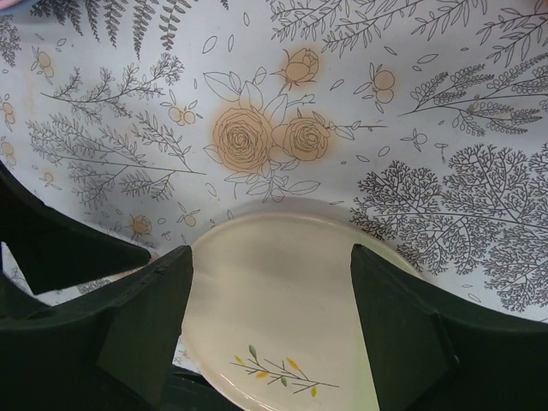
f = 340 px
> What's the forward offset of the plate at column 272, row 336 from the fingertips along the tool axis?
about 15 millimeters
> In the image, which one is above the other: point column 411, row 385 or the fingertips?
the fingertips
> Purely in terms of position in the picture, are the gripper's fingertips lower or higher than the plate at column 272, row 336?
higher
